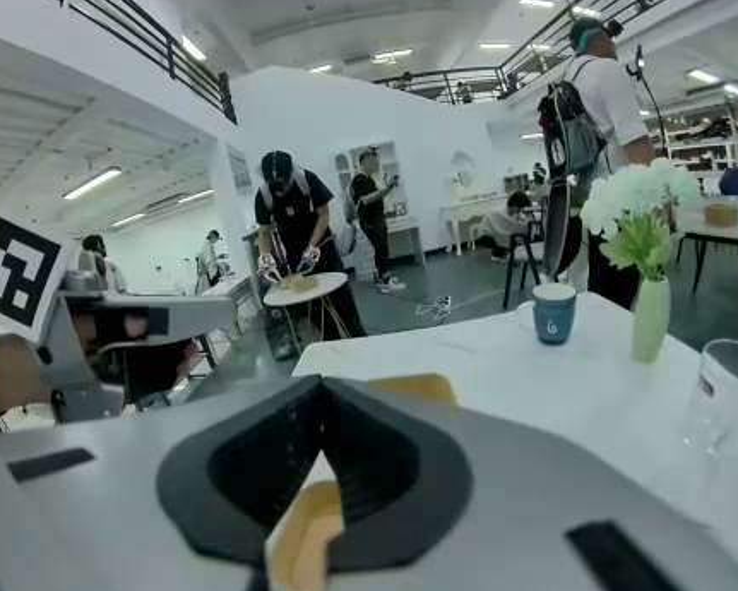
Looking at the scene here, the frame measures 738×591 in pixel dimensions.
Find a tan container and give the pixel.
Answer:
[307, 535]

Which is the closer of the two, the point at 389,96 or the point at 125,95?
the point at 125,95

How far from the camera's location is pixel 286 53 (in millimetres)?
3662

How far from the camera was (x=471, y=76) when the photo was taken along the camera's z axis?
13.923ft

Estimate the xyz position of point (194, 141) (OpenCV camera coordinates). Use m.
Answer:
(-2.199, -1.933, 2.442)

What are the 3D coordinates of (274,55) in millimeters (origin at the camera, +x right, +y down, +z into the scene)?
(-1772, -4856, 3647)

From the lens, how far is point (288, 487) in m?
0.088

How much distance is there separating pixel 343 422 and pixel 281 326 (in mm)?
2506

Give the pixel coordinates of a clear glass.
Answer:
(723, 399)

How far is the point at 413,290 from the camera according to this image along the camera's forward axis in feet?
9.662

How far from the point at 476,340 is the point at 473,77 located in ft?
20.463

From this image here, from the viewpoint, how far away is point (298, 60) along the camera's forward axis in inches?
147.82

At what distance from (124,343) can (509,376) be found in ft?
1.549

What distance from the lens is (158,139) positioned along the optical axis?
2197mm

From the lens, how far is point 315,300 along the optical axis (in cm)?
160.7

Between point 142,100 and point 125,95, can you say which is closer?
point 125,95

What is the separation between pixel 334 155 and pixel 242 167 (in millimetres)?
1469

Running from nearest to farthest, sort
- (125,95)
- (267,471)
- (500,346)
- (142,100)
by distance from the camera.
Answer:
(267,471) < (500,346) < (125,95) < (142,100)

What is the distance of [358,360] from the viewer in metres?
0.526
